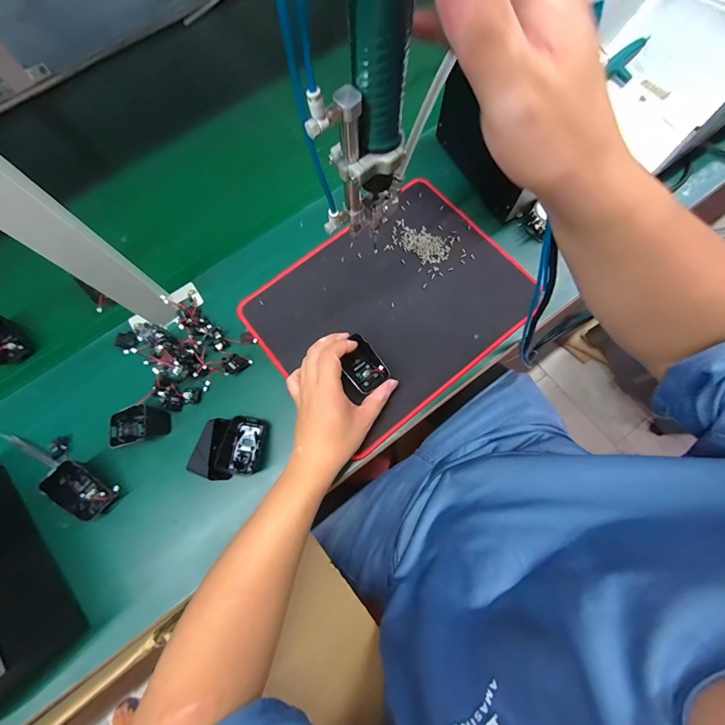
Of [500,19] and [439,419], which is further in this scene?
[439,419]

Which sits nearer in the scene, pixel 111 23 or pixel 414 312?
pixel 414 312

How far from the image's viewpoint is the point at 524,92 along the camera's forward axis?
0.152m

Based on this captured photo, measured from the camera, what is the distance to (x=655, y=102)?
517 millimetres

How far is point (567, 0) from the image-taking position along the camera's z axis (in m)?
0.146

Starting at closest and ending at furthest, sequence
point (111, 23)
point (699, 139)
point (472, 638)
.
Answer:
point (472, 638) < point (699, 139) < point (111, 23)

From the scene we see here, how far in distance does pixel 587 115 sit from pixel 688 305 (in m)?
0.179

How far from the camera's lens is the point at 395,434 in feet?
1.414

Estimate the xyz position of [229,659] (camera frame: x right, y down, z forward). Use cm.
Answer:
(-10.2, 22.9, 26.9)

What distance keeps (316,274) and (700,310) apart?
1.312 ft

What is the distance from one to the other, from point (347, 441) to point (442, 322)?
0.686 feet

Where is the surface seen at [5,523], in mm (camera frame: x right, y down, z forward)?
(-396, 179, 388)

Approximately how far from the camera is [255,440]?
0.432m

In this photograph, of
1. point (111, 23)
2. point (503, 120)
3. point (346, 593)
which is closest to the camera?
point (503, 120)

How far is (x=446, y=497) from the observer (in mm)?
455

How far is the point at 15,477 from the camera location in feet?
1.403

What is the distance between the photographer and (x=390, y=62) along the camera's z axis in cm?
19.6

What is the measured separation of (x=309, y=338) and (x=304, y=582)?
30.4 centimetres

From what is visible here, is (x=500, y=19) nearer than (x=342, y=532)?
Yes

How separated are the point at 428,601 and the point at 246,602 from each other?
191 millimetres

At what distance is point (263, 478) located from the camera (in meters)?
0.452

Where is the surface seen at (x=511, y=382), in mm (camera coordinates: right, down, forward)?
(268, 37, 630)

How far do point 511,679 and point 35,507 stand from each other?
0.534 metres
